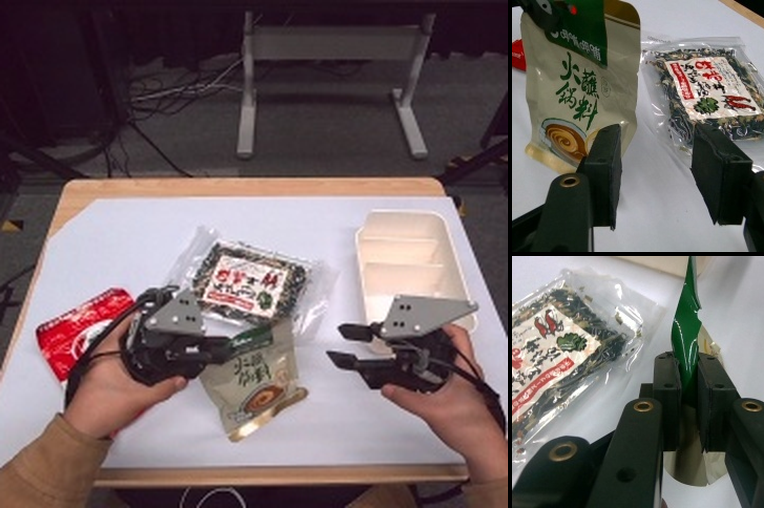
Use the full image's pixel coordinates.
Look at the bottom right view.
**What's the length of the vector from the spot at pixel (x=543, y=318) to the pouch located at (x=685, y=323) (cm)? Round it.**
About 23 cm, straight-line.

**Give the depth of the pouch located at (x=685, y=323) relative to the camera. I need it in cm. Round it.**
The camera is 11 cm from the pouch located at (x=685, y=323).

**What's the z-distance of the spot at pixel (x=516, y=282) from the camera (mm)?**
Approximately 345 mm.

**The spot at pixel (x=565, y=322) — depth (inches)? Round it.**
It's roughly 11 in from the lens.

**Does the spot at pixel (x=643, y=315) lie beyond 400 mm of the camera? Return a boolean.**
false

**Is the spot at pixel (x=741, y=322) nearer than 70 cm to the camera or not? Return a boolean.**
true

